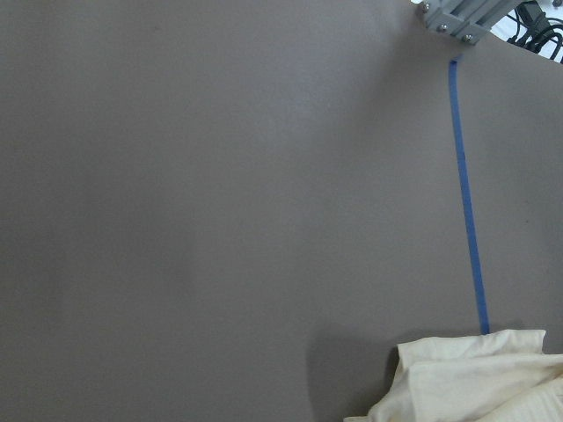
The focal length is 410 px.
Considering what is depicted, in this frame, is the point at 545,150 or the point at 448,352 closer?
the point at 448,352

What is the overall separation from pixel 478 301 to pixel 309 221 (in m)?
0.16

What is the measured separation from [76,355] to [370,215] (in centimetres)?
22.1

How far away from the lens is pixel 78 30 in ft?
0.90

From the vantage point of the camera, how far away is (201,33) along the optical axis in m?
0.31

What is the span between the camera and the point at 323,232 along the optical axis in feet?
0.99

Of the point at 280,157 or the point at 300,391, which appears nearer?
the point at 300,391

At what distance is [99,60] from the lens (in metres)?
0.28

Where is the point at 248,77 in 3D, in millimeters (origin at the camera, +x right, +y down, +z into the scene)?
(-26, -105, 316)

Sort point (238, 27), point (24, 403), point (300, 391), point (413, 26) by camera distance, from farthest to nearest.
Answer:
point (413, 26) > point (238, 27) > point (300, 391) > point (24, 403)

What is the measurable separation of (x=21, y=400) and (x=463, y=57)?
0.46m

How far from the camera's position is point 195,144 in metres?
0.28

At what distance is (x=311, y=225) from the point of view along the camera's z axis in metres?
0.30

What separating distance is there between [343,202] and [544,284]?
21.5 cm

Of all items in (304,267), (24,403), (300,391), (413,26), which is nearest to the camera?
(24,403)

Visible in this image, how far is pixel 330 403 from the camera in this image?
26.9 cm

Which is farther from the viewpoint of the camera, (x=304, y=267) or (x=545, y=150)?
(x=545, y=150)

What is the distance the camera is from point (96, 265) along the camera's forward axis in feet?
0.79

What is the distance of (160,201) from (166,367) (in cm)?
10.1

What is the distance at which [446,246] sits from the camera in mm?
343

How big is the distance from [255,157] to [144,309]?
12.9 cm

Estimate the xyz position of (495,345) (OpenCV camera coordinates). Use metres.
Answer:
(0.168, 0.104, 0.321)

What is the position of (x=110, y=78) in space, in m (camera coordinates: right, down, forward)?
(-0.115, -0.091, 0.274)
